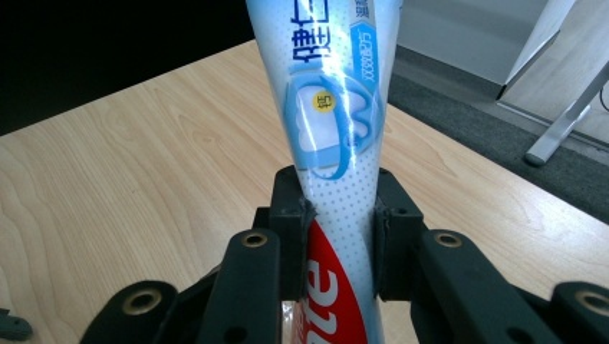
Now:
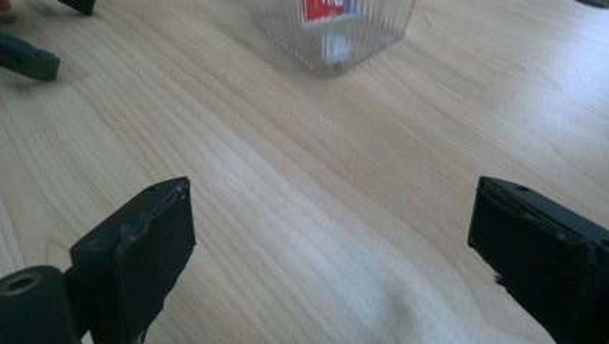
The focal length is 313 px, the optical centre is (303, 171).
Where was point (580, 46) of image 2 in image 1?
out of view
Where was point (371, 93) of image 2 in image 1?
out of view
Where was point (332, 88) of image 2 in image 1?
out of view
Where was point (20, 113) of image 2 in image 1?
out of view
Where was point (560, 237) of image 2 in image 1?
on the gripper
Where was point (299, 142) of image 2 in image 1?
out of view
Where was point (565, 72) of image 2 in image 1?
out of view
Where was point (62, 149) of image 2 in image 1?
out of view
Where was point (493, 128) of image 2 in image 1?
out of view
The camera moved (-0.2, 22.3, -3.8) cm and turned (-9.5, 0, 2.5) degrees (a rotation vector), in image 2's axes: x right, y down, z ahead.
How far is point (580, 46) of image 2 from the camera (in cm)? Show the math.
Match in image 1: out of view, so can't triangulate
Estimated depth ~ 22.4 cm
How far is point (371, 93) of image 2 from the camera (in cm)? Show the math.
Match in image 1: out of view, so can't triangulate
Estimated depth ~ 20.6 cm
